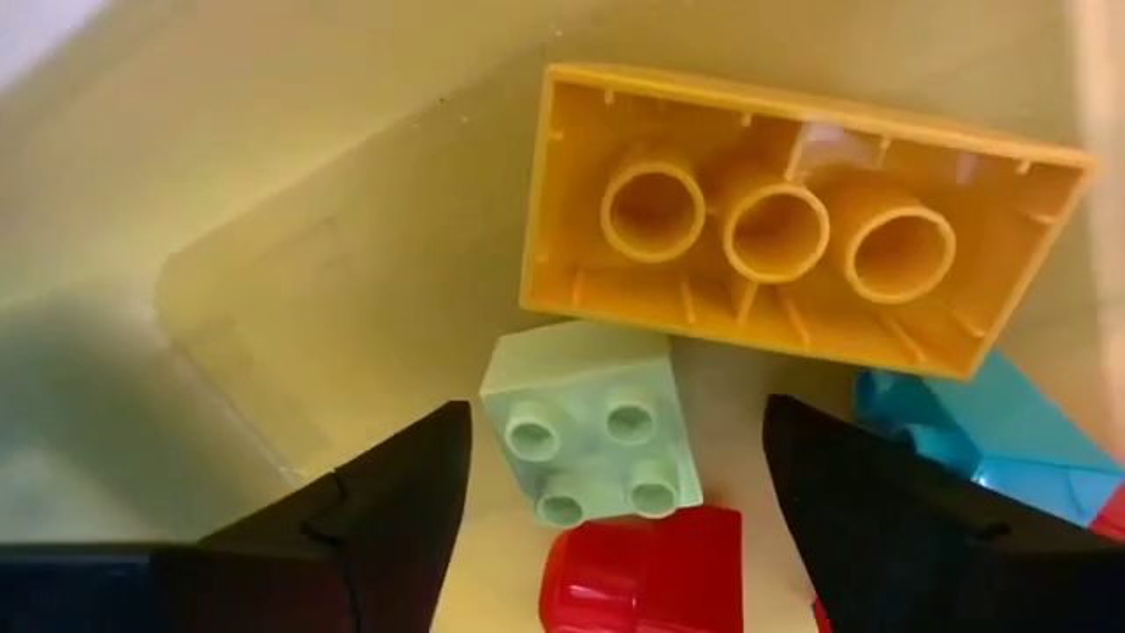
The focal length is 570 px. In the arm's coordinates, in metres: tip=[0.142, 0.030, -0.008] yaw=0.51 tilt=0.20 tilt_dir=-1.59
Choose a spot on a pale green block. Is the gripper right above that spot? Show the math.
Pale green block: pixel (580, 398)
Spot straight below the gripper: (620, 421)
Offset right in the image ≈ -0.007 m
Offset up in the image ≈ 0.014 m
Image right, in the arm's axes = (cos(yaw), sin(yaw)) = (cos(0.51), sin(0.51)) = (0.873, 0.488)
Image up, in the arm's axes = (-sin(yaw), cos(yaw)) = (-0.488, 0.873)
Move = offset right × image right + offset up × image up = -0.007 × (0.873, 0.488) + 0.014 × (-0.488, 0.873) = (-0.013, 0.009) m
Goal = tip + move = (0.142, 0.030) + (-0.013, 0.009) = (0.129, 0.039) m
Length of the move = √((-0.013)² + 0.009²) = 0.016 m
Lined up (within 0.02 m)? 0.016 < 0.02, so yes
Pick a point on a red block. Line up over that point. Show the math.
Red block: pixel (642, 577)
Spot straight below the gripper: (620, 421)
Offset right in the image ≈ 0.005 m
Offset up in the image ≈ -0.029 m
Image right, in the arm's axes = (cos(yaw), sin(yaw)) = (cos(0.51), sin(0.51)) = (0.873, 0.488)
Image up, in the arm's axes = (-sin(yaw), cos(yaw)) = (-0.488, 0.873)
Move = offset right × image right + offset up × image up = 0.005 × (0.873, 0.488) + (-0.029) × (-0.488, 0.873) = (0.019, -0.023) m
Goal = tip + move = (0.142, 0.030) + (0.019, -0.023) = (0.161, 0.007) m
Length of the move = √(0.019² + (-0.023)²) = 0.030 m
Lined up before the move (within 0.02 m)? 0.030 ≥ 0.02, so no
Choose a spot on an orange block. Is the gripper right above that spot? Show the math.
Orange block: pixel (763, 218)
Spot straight below the gripper: (620, 421)
Offset right in the image ≈ 0.018 m
Offset up in the image ≈ 0.045 m
Image right, in the arm's axes = (cos(yaw), sin(yaw)) = (cos(0.51), sin(0.51)) = (0.873, 0.488)
Image up, in the arm's axes = (-sin(yaw), cos(yaw)) = (-0.488, 0.873)
Move = offset right × image right + offset up × image up = 0.018 × (0.873, 0.488) + 0.045 × (-0.488, 0.873) = (-0.006, 0.048) m
Goal = tip + move = (0.142, 0.030) + (-0.006, 0.048) = (0.136, 0.078) m
Length of the move = √((-0.006)² + 0.048²) = 0.048 m
Lined up (within 0.02 m)? 0.048 ≥ 0.02, so no
